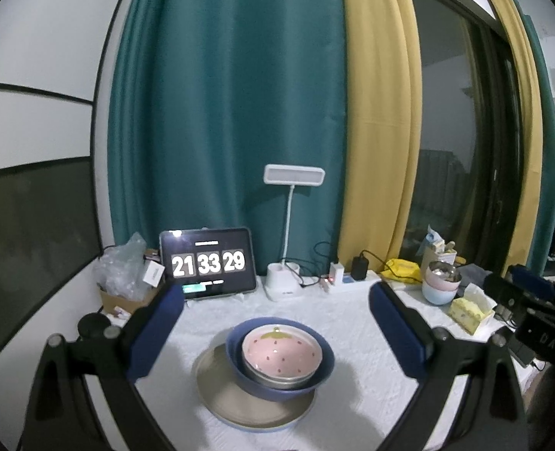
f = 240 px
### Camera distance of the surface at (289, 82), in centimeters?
It's about 52.7 cm away.

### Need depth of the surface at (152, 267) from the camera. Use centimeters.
The depth is 46.1 cm.

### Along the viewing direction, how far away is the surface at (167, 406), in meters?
About 0.259 m from the camera.

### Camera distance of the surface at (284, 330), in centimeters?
Roughly 37.4 cm.

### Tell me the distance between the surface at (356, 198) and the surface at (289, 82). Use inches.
Around 14.5 in.

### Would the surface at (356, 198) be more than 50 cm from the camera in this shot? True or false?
True

